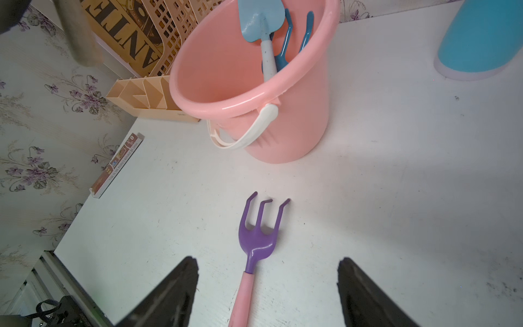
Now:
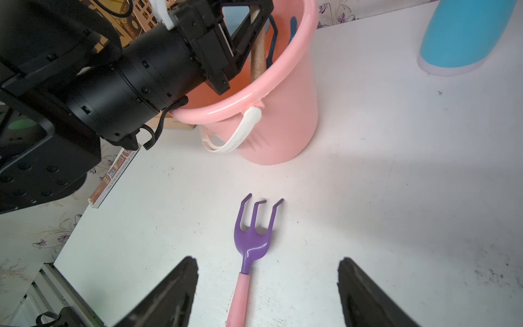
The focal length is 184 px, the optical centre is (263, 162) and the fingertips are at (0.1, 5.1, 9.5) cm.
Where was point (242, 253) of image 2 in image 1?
[247, 252]
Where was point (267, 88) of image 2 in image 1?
[285, 85]
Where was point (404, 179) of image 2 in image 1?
[416, 185]
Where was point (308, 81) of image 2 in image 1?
[324, 79]
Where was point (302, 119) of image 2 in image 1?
[314, 118]
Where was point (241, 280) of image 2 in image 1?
[245, 279]
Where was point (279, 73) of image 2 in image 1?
[299, 71]
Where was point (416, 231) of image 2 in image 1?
[427, 239]
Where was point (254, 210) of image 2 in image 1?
[259, 209]
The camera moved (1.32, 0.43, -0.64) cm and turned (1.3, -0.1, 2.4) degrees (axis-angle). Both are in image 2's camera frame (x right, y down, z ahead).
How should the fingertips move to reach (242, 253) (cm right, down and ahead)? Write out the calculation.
Same point in image 1: (247, 252)
Lens distortion: small
Without the rotation = (247, 252) rotated by (-1.3, 0.1, -2.4) degrees = (251, 258)
Shift in x = 251 - 242 = 9 px, too small to triangulate
Depth ≈ 27.9 cm
Right of the camera ≈ -3.1 cm
Down from the camera ≈ 12.9 cm
From the fingertips = (right, down, depth) - fingertips = (-3.1, 12.9, 27.9) - (0.1, 5.1, 9.5) = (-3.2, 7.8, 18.4) cm
Between the fingers? no
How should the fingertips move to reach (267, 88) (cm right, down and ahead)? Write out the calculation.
Same point in image 1: (285, 85)
Lens distortion: small
Without the rotation = (285, 85) rotated by (-1.3, 0.1, -2.4) degrees = (282, 89)
Shift in x = 282 - 267 = 15 px
Pixels from centre = 282 - 263 = 19 px
Depth = (focal length · move right - pixels from centre · move ahead) / shift = (184 · 1.32 - 19 · (-0.64)) / 15 = (242.88 - (-12.16)) / 15 = 255.04 / 15 = 17.0 cm
Right of the camera ≈ 0.4 cm
Down from the camera ≈ -6.4 cm
From the fingertips = (right, down, depth) - fingertips = (0.4, -6.4, 17.0) - (0.1, 5.1, 9.5) = (0.3, -11.5, 7.5) cm
Between the fingers? no
